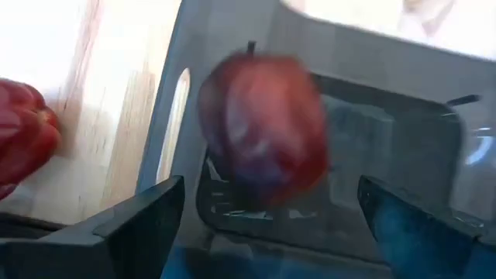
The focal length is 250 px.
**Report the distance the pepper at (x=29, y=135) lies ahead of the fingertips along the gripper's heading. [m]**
0.04

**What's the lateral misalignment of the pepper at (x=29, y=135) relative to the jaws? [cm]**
left by 14

